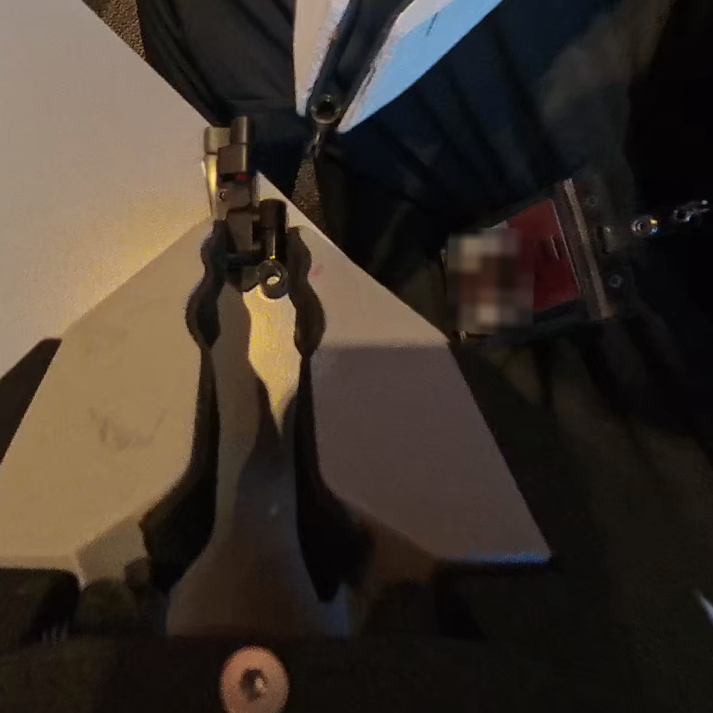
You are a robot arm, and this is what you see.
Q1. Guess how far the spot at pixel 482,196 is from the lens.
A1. 35.0 cm.

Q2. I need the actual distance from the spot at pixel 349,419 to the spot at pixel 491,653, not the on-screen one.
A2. 3.3 cm.

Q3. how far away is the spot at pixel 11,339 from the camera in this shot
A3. 14.0 cm.

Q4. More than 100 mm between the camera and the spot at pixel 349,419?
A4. Nope.

